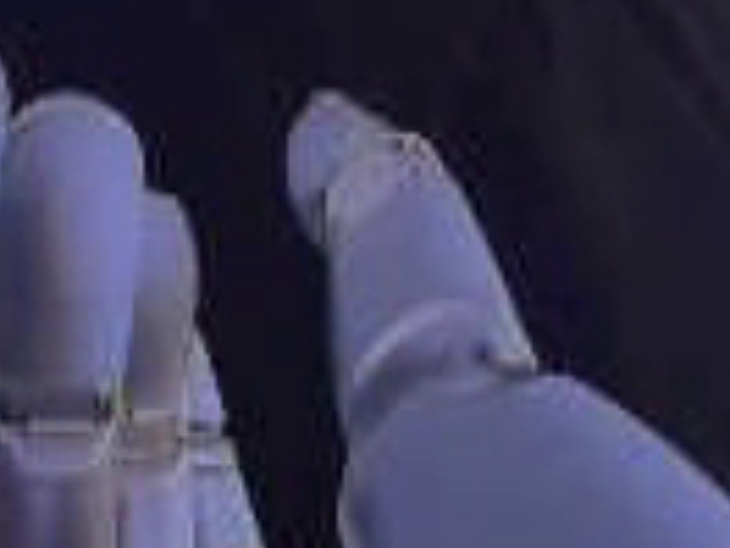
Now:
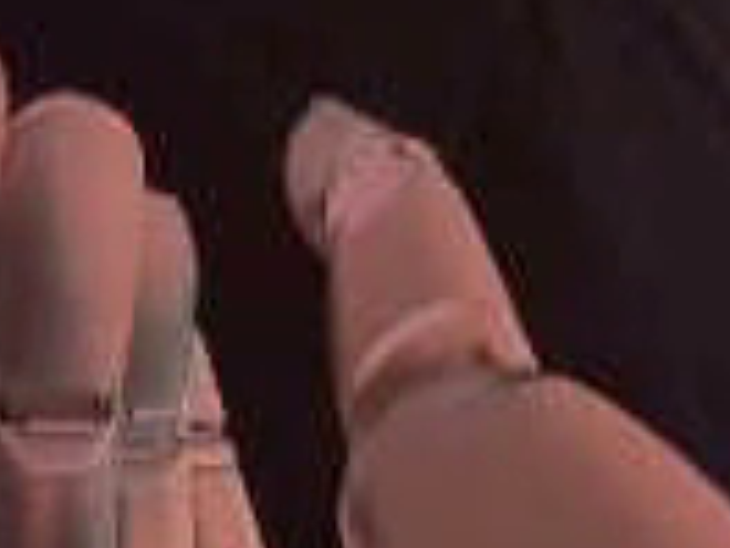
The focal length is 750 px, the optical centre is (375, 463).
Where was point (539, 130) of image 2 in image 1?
[528, 117]
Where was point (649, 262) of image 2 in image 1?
[636, 254]
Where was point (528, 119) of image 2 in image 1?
[517, 105]
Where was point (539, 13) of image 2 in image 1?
[531, 2]
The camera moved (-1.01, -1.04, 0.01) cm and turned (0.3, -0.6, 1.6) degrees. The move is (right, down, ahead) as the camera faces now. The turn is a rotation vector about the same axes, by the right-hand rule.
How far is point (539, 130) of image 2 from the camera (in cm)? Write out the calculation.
Same point in image 1: (528, 117)
Lens distortion: too large to triangulate
Estimated depth ~ 68.4 cm
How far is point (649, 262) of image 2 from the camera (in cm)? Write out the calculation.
Same point in image 1: (636, 254)
Lens distortion: too large to triangulate
Estimated depth ~ 72.9 cm
